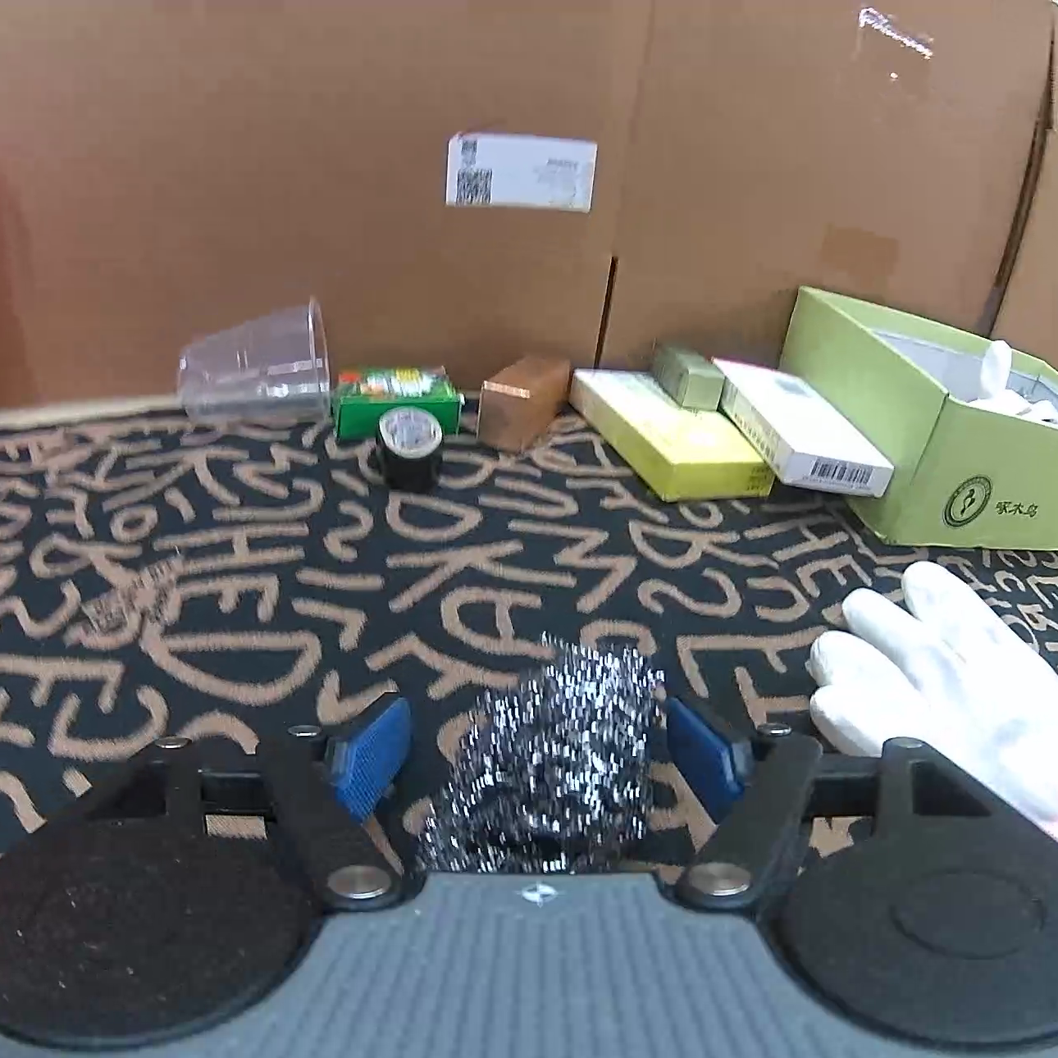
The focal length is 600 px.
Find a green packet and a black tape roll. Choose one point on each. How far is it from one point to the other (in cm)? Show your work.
Green packet: at (366, 394), depth ~ 29.2 cm
Black tape roll: at (407, 430), depth ~ 26.5 cm
Difference in the image plane ~ 3.9 cm
Depth difference = 29.2 - 26.5 = 2.7 cm
Straight-line distance = sqrt(difference in the image plane**2 + depth difference**2) = sqrt(3.9**2 + 2.7**2) = 4.7 cm
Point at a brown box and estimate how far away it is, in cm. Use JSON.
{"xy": [521, 401], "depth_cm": 28.2}
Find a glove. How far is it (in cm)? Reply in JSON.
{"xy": [945, 675], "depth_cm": 16.0}
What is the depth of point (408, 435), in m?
0.262
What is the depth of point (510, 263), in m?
0.315
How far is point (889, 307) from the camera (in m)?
0.358
